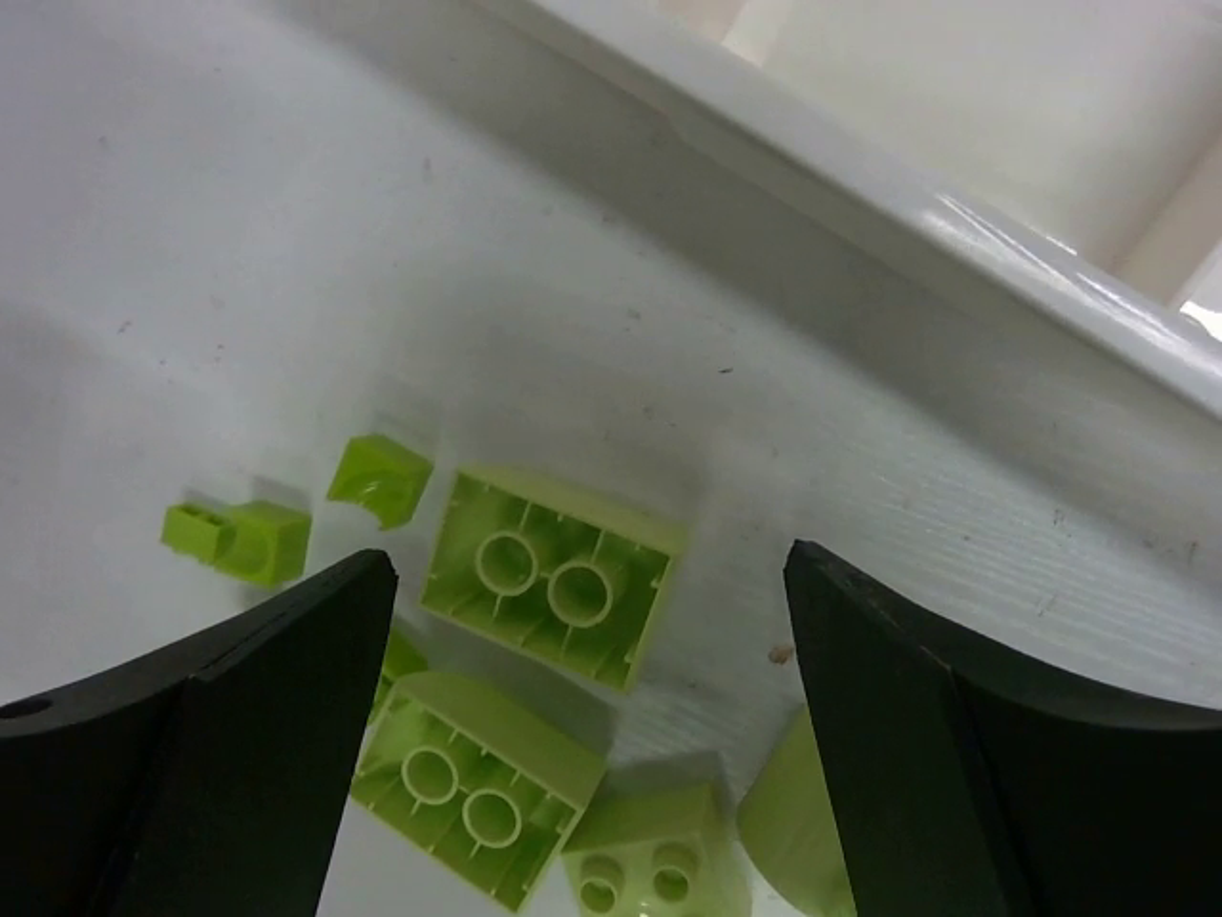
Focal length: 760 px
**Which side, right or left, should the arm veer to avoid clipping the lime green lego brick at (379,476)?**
right

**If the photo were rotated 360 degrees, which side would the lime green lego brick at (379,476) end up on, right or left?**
left

